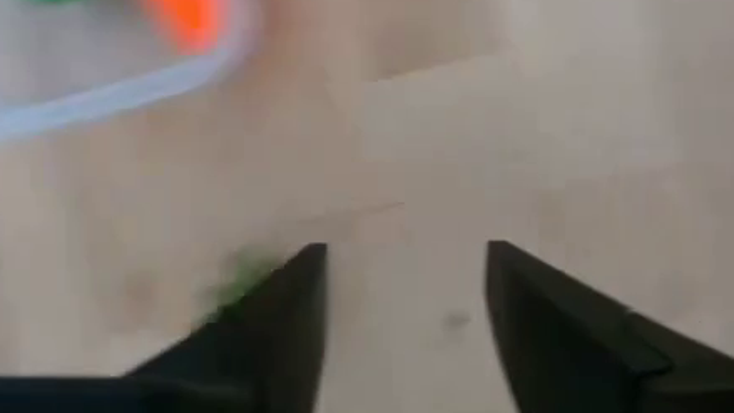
Query: What depth does the camera see the surface at <313, 296> at (cm)?
Result: 8.5
Query: Estimate the distance from the camera to the surface at <69, 69>. (in cm)
Result: 21.8
Query: Find the distance between the surface at <552, 348> and the camera. (in cm)
Result: 7.9
Query: Guess how far the surface at <659, 226> is from the lens. (in cm)
Result: 18.7
Query: How far off is the surface at <420, 112> from whoever took this picture (cm)?
Result: 19.6
Query: Now find how far the surface at <313, 296> is from the surface at <126, 126>. (in cm)
Result: 16.8
Query: Next, the distance between the surface at <552, 348> and the surface at <420, 112>. (in cm)
Result: 13.0
Query: how far is the surface at <659, 226> from the surface at <69, 69> in real life
(in cm)
Result: 23.5
